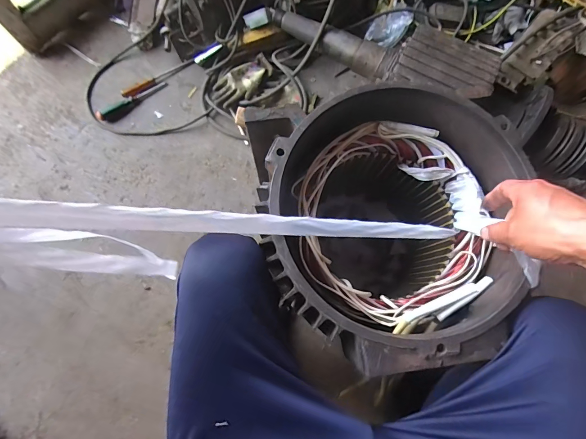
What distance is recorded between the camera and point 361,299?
0.468m

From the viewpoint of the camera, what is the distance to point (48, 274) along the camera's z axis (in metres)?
0.805

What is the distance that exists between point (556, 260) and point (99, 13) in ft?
4.478

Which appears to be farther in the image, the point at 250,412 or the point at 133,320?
the point at 133,320

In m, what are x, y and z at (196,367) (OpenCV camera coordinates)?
(-0.106, 0.162, 0.360)

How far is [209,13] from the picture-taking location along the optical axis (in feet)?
3.034

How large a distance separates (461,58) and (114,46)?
99.6cm

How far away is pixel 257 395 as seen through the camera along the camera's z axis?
1.141 feet

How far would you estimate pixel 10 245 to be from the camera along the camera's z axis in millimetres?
354

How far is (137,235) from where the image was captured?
0.892 m

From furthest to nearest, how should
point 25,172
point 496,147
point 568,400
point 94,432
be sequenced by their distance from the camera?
1. point 25,172
2. point 94,432
3. point 496,147
4. point 568,400

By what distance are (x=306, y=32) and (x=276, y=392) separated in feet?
2.891

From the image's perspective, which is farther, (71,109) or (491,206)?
(71,109)

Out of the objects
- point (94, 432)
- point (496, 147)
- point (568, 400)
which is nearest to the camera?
point (568, 400)

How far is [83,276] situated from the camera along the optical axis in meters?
0.814

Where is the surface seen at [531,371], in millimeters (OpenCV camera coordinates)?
(259, 165, 356)

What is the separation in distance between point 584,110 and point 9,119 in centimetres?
170.7

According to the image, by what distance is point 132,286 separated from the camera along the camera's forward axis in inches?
31.95

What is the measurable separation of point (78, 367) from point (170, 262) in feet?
1.632

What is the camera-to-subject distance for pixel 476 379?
38.2cm

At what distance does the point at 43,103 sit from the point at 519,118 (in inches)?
50.22

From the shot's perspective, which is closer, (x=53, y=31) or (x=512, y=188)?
(x=512, y=188)

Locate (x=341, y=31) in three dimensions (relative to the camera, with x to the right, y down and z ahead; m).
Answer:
(0.127, -0.488, 0.854)
